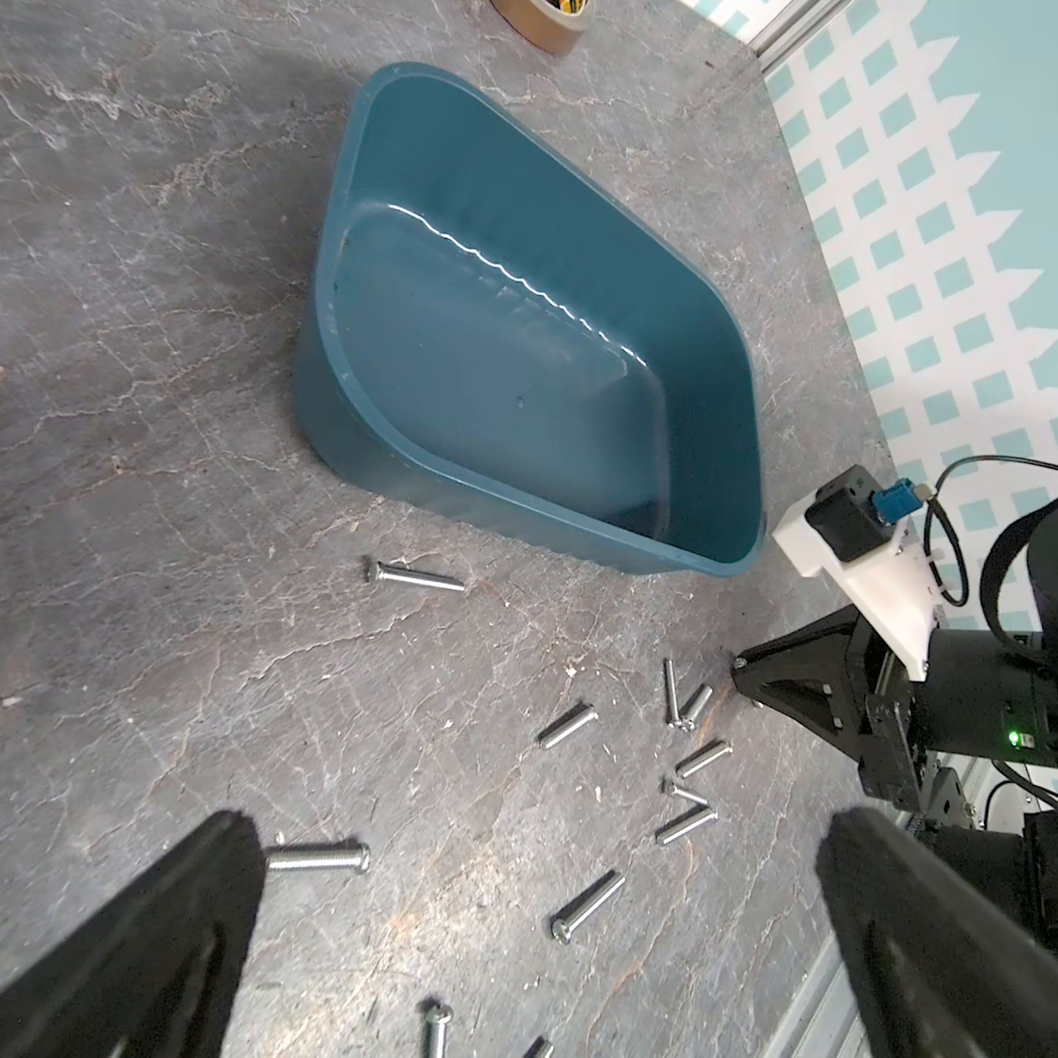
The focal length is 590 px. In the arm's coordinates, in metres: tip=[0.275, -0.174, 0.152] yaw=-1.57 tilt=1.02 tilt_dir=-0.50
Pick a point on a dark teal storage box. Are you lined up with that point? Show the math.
Dark teal storage box: at (523, 358)
Spot straight below the gripper: (279, 803)
Gap right in the image ≈ 0.092 m
Gap up in the image ≈ 0.198 m
Image right, in the arm's axes = (cos(yaw), sin(yaw)) = (cos(-1.57), sin(-1.57)) = (0.001, -1.000)
Image up, in the arm's axes = (-sin(yaw), cos(yaw)) = (1.000, 0.001)
Move = gap right × image right + gap up × image up = 0.092 × (0.001, -1.000) + 0.198 × (1.000, 0.001) = (0.198, -0.092) m
Target = tip + move = (0.275, -0.174) + (0.198, -0.092) = (0.473, -0.266) m
Length of the move = √(0.198² + (-0.092)²) = 0.218 m
Lined up (within 0.02 m)? 0.218 ≥ 0.02, so no
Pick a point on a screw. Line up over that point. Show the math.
Screw: at (582, 909)
Spot straight below the gripper: (279, 803)
Gap right in the image ≈ 0.132 m
Gap up in the image ≈ -0.044 m
Image right, in the arm's axes = (cos(yaw), sin(yaw)) = (cos(-1.57), sin(-1.57)) = (0.001, -1.000)
Image up, in the arm's axes = (-sin(yaw), cos(yaw)) = (1.000, 0.001)
Move = gap right × image right + gap up × image up = 0.132 × (0.001, -1.000) + (-0.044) × (1.000, 0.001) = (-0.044, -0.132) m
Target = tip + move = (0.275, -0.174) + (-0.044, -0.132) = (0.231, -0.306) m
Length of the move = √((-0.044)² + (-0.132)²) = 0.139 m
Lined up already (within 0.02 m)? 0.139 ≥ 0.02, so no
